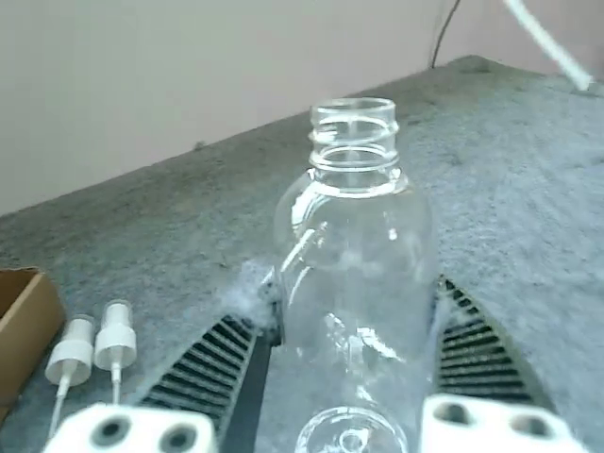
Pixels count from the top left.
Question: Tell me: the point at (126, 347) or the point at (502, 265), which is nearer the camera?
(A) the point at (502, 265)
(B) the point at (126, 347)
Answer: (B) the point at (126, 347)

Question: What distance is the point at (122, 214) from the camera at?
(A) 39 centimeters
(B) 20 centimeters
Answer: (A) 39 centimeters

Question: For the log: distance between the point at (126, 347) and the point at (578, 136)?
(A) 31 centimeters
(B) 46 centimeters
Answer: (B) 46 centimeters

Question: Measure the straight-line distance from the point at (122, 214) to the point at (25, 116).
(A) 2 centimeters
(B) 3 centimeters
(C) 12 centimeters
(D) 6 centimeters
Answer: (C) 12 centimeters

Question: How far away does the point at (11, 250) sit from the point where this was shot?
(A) 14 centimeters
(B) 22 centimeters
(C) 36 centimeters
(D) 9 centimeters
Answer: (C) 36 centimeters

Question: How far is the point at (578, 136) from where the picture was taken?
(A) 44 centimeters
(B) 31 centimeters
Answer: (A) 44 centimeters

